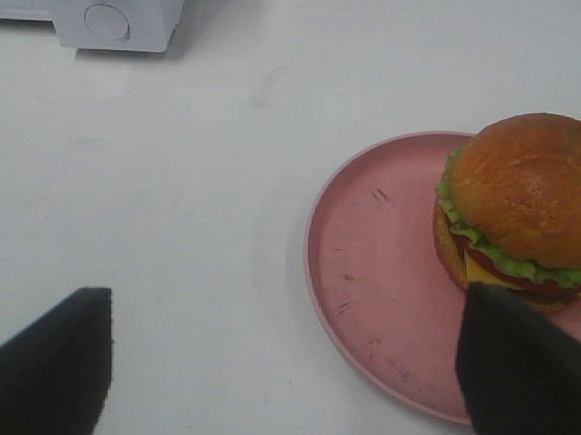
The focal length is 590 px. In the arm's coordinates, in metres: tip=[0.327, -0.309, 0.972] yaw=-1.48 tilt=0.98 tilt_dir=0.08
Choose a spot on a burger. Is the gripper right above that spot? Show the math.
Burger: at (537, 198)
Going straight down, the gripper lands: below the picture
Error right in the picture ≈ 0.138 m
Error up in the picture ≈ 0.126 m
Picture right, in the arm's axes = (cos(yaw), sin(yaw)) = (cos(-1.48), sin(-1.48)) = (0.091, -0.996)
Picture up, in the arm's axes = (-sin(yaw), cos(yaw)) = (0.996, 0.091)
Move = error right * picture right + error up * picture up = 0.138 * (0.091, -0.996) + 0.126 * (0.996, 0.091) = (0.138, -0.126) m
Target = tip + move = (0.327, -0.309) + (0.138, -0.126) = (0.465, -0.435) m
Length of the move = sqrt(0.138^2 + (-0.126)^2) = 0.187 m
Lined up (within 0.02 m)? 0.187 >= 0.02, so no
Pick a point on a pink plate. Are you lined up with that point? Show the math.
Pink plate: at (382, 256)
Going straight down, the gripper lands: below the picture
Error right in the picture ≈ 0.073 m
Error up in the picture ≈ 0.140 m
Picture right, in the arm's axes = (cos(yaw), sin(yaw)) = (cos(-1.48), sin(-1.48)) = (0.091, -0.996)
Picture up, in the arm's axes = (-sin(yaw), cos(yaw)) = (0.996, 0.091)
Move = error right * picture right + error up * picture up = 0.073 * (0.091, -0.996) + 0.140 * (0.996, 0.091) = (0.146, -0.060) m
Target = tip + move = (0.327, -0.309) + (0.146, -0.060) = (0.473, -0.369) m
Length of the move = sqrt(0.146^2 + (-0.060)^2) = 0.158 m
Lined up (within 0.02 m)? 0.158 >= 0.02, so no
